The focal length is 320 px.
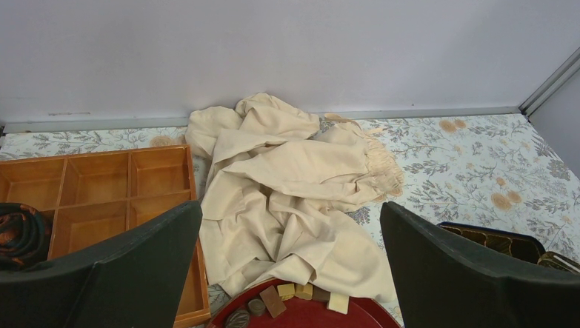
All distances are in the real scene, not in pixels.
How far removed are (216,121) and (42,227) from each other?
305 mm

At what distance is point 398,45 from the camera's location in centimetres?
58.8

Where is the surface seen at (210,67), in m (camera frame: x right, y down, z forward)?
(-0.135, -0.164, 0.541)

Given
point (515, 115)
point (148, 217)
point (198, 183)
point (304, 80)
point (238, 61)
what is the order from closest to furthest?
point (148, 217)
point (198, 183)
point (238, 61)
point (304, 80)
point (515, 115)

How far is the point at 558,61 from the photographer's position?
2.383 feet

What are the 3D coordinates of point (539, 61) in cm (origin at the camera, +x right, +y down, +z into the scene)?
(57.1, -23.4, 71.2)

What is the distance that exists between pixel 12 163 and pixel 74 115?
0.147 metres

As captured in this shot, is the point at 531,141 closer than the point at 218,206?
No

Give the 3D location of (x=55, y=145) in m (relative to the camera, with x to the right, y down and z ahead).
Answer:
(-0.384, -0.030, 0.522)

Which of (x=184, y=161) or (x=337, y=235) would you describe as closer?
(x=337, y=235)

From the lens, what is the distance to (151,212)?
466 mm

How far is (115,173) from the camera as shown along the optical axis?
501 millimetres

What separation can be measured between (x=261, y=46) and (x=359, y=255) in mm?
366

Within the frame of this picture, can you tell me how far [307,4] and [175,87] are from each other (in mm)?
262

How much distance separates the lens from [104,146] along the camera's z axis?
21.07 inches

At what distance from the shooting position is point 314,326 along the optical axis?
0.412 meters

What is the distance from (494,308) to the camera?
0.065 m

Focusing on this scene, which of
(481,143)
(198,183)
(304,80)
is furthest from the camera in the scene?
(481,143)

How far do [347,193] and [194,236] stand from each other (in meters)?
0.402

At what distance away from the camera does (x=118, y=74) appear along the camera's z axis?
515mm

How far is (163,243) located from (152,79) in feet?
1.632

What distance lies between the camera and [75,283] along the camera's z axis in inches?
2.58

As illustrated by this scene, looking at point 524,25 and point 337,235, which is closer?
point 337,235
